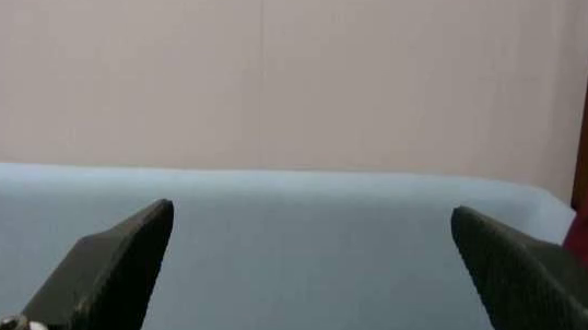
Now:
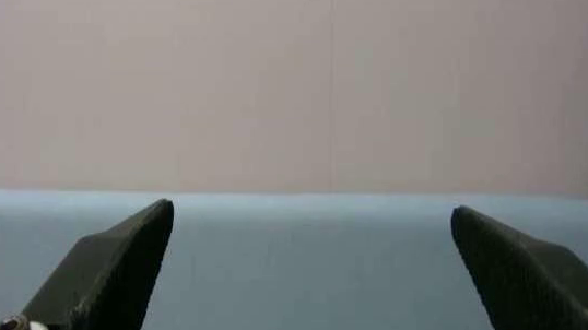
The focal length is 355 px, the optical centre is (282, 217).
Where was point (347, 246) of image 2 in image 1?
[246, 213]
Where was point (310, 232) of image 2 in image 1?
[208, 198]
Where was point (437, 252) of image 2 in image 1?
[339, 221]
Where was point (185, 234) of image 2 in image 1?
[66, 199]
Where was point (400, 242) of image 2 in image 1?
[302, 209]
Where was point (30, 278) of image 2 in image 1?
out of view
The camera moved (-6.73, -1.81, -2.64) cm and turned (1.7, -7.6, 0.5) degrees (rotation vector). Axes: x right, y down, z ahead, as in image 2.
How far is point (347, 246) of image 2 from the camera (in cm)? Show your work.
Same point in image 1: (246, 213)
Lens distortion: small, but non-square pixels can throw off triangulation
Estimated depth ≈ 44.1 cm
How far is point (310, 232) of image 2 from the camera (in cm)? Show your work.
Same point in image 1: (208, 198)
Lens distortion: small
With the camera's turn undone = (208, 198) rotated by (-1.7, 7.6, -0.5) degrees = (256, 209)
Disparity in x = 256 - 310 = -54 px
Pixels from centre = 256 - 282 = -26 px
Depth = (focal length * move right - pixels from centre * move ahead) / disparity = (355 * (-6.73) - (-26) * (-2.64)) / (-54) = (-2389.15 - 68.64) / (-54) = -2457.79 / (-54) = 45.5 cm
